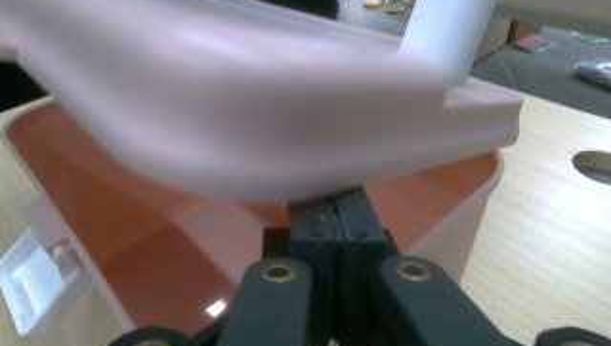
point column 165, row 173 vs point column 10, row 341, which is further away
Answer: Point column 10, row 341, by depth.
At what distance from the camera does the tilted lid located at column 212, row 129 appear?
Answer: The tilted lid located at column 212, row 129 sits about 0.078 m away.
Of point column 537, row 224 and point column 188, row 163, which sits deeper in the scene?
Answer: That's point column 537, row 224.
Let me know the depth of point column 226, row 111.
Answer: 0.077 m from the camera.
